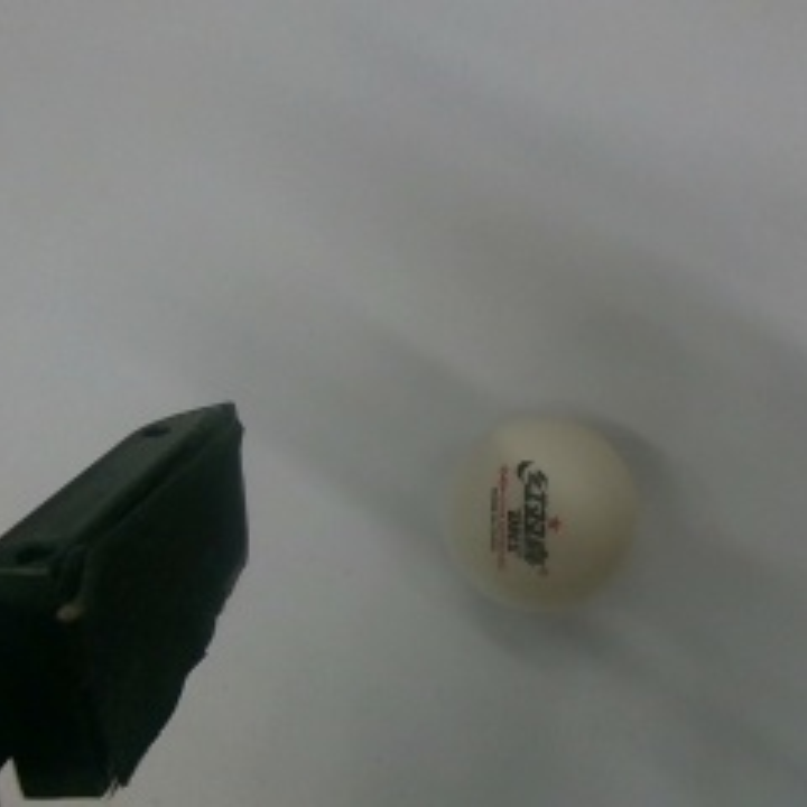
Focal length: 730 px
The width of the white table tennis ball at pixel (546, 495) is 3 centimeters.
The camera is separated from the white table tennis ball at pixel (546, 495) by 13 centimeters.
